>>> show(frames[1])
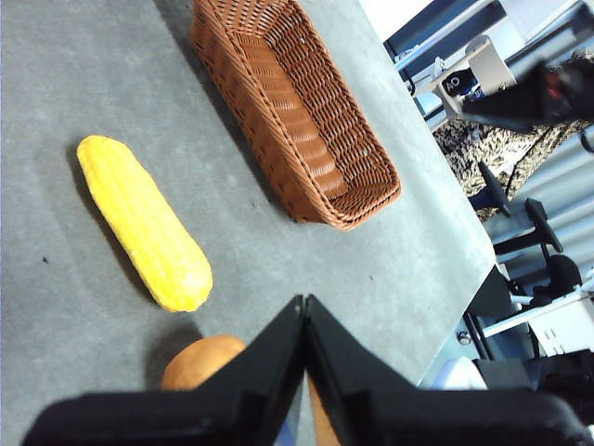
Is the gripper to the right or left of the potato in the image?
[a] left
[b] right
b
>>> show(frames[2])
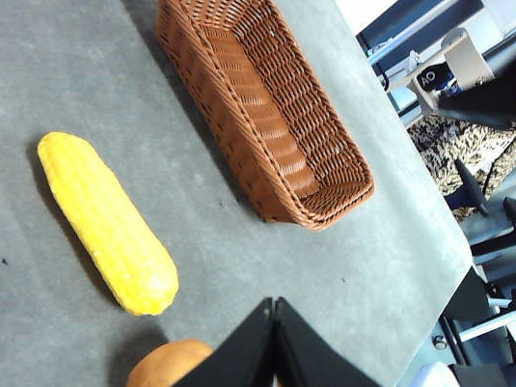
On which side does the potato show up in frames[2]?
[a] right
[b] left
b
